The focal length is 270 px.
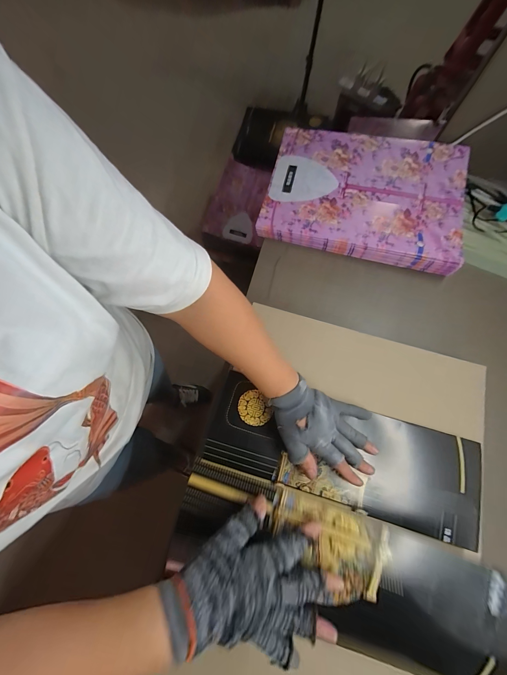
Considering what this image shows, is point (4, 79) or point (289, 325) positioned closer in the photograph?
point (4, 79)

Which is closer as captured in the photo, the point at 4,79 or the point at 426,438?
the point at 4,79

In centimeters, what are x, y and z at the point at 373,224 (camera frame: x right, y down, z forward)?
(23.8, -22.7, 54.6)

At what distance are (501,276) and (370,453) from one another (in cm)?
45.8

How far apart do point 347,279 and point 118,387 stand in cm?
46.3

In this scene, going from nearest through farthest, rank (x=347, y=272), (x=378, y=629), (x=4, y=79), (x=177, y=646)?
(x=4, y=79)
(x=177, y=646)
(x=378, y=629)
(x=347, y=272)

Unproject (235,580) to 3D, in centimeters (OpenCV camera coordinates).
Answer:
(-1.8, 23.5, 27.5)

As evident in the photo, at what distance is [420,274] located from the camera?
56.7 centimetres

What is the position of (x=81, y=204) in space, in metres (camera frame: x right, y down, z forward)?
(-0.116, -0.090, 0.178)

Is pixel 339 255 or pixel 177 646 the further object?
pixel 339 255

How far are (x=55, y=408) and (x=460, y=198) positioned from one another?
0.750m

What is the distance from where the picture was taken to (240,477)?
351 millimetres

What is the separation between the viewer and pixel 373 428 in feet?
1.428

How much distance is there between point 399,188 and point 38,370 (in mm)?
686

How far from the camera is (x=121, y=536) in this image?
2.260 ft

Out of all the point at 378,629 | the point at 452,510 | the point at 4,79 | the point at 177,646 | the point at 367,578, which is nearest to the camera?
the point at 4,79

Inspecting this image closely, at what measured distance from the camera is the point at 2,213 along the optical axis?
0.485ft

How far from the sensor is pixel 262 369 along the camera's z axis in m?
0.339

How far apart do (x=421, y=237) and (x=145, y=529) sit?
36.65 inches

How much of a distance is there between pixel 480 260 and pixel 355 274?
0.261 meters

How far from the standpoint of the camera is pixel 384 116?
1310 mm

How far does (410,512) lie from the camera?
403 millimetres

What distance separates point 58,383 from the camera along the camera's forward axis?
0.650 feet
